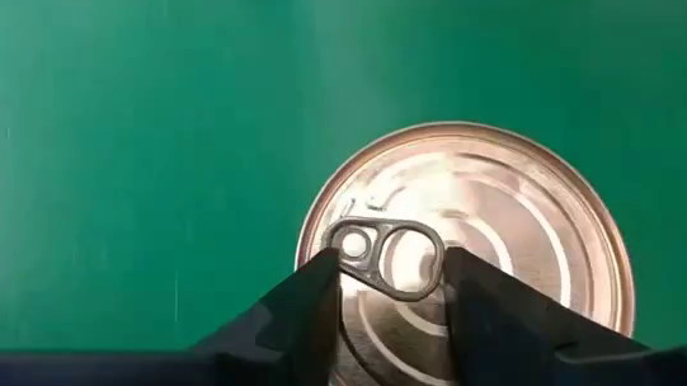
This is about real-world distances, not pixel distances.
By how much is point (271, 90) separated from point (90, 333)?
4.27 inches

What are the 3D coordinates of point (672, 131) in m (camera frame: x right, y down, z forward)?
(0.123, -0.023, 0.148)

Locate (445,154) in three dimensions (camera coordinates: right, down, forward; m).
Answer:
(0.030, -0.012, 0.122)

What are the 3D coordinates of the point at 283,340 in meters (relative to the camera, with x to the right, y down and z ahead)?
(-0.009, 0.022, 0.061)

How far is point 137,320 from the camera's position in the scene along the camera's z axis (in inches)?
5.61

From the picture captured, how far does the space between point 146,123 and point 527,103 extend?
149 millimetres

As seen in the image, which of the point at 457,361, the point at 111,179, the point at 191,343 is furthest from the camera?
the point at 111,179

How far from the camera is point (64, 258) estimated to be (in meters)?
0.15

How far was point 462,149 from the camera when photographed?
0.12m

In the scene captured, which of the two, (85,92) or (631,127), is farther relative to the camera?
(85,92)

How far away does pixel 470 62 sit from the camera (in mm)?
163

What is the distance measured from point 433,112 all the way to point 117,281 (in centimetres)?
13.1

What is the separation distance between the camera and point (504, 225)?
0.11m

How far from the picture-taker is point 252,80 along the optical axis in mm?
168

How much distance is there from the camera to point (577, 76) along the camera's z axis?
0.517 ft

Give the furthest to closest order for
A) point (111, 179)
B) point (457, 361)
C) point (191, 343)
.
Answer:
point (111, 179) → point (191, 343) → point (457, 361)

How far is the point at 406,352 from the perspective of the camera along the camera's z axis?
0.348ft

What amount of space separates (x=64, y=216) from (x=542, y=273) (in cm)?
16.6

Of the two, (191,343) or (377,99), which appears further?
(377,99)

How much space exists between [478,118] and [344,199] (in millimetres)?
68

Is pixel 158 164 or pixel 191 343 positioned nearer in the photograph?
pixel 191 343

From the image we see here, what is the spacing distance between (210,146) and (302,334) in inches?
4.46

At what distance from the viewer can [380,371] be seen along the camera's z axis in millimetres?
106
